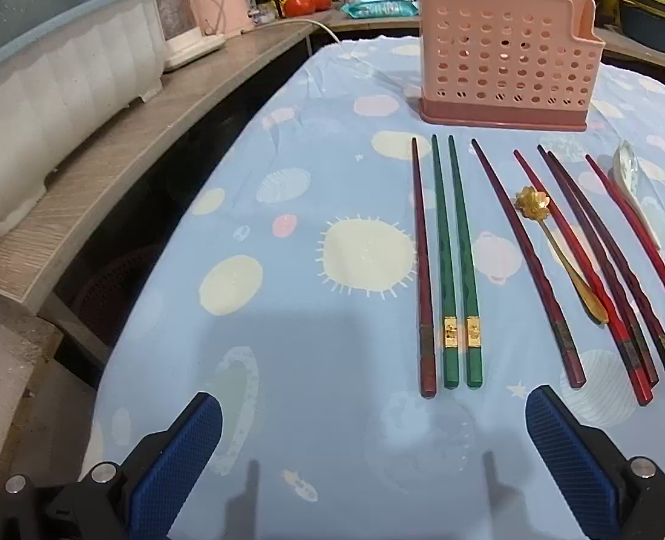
Distance from camera to the spot at pixel 609,293: does it exceed 30 centimeters?
[1] No
[2] Yes
1
Who's farther from the camera here, the spot at pixel 498,308 or the spot at pixel 65,406?
[1] the spot at pixel 65,406
[2] the spot at pixel 498,308
1
Guess how far the spot at pixel 613,372 is from the lens.
[1] 28 centimeters
[2] 15 centimeters
2
Is the spot at pixel 469,341 located more distant from the camera compared to the spot at pixel 402,292?
[1] Yes
[2] No
2
Tell me the distance from the camera to the spot at pixel 242,413.
[1] 18 centimeters
[2] 37 centimeters
1
I need the actual distance from the spot at pixel 402,292 to the spot at pixel 65,406, not the on-screen one.
[1] 11 centimeters
[2] 23 centimeters
[3] 33 centimeters
[4] 16 centimeters
3
